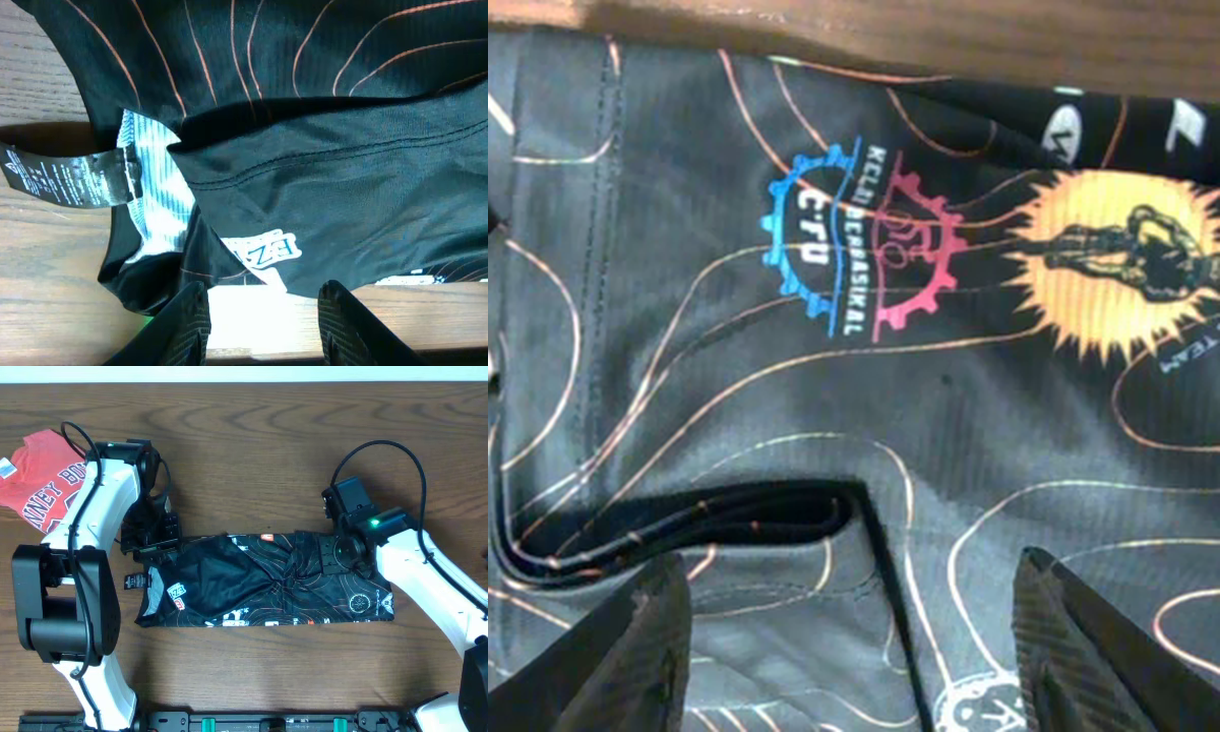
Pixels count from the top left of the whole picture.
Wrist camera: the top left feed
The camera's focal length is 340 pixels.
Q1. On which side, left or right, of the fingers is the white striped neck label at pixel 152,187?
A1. left

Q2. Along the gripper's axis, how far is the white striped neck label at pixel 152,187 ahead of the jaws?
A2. roughly 65 millimetres

